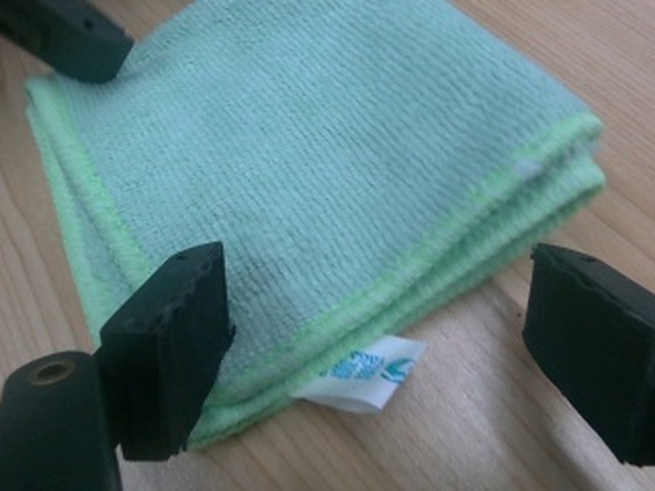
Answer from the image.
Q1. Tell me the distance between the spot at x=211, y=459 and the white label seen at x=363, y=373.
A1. about 4.1cm

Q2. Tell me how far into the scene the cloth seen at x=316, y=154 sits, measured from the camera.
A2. about 10.6cm

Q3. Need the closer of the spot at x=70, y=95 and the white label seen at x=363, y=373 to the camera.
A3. the white label seen at x=363, y=373

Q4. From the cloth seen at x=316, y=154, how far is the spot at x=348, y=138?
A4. about 0.9cm

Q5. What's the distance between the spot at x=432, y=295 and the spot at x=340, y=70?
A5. about 6.3cm

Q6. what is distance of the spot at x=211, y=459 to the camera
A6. about 9.8cm

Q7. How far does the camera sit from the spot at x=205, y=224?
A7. about 10.2cm

